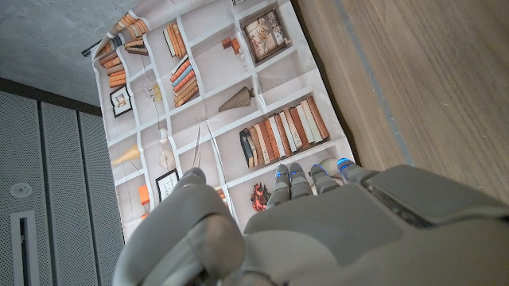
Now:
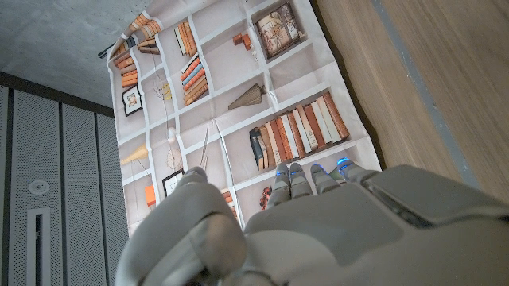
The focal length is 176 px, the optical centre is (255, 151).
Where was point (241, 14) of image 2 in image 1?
[229, 19]
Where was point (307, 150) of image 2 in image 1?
[293, 149]
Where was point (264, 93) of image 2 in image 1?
[253, 96]
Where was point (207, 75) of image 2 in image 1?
[198, 78]
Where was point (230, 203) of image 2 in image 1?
[223, 200]
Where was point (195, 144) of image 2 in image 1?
[187, 145]
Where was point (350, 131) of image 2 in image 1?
[330, 132]
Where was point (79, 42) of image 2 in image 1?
[58, 38]
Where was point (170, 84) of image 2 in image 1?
[160, 85]
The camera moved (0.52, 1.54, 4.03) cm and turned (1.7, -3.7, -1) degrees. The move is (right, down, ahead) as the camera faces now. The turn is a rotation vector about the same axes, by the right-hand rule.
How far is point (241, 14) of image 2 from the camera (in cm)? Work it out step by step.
In image 1: (229, 19)
Lens distortion: small, but non-square pixels can throw off triangulation
Depth: about 60.4 cm
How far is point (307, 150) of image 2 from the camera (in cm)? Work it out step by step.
In image 1: (293, 149)
Lens distortion: small
Without the rotation = (293, 149) rotated by (-1.7, 3.7, 1) degrees = (305, 155)
Parallax in y = 155 - 150 = 5 px, too small to triangulate
Depth: about 47.4 cm
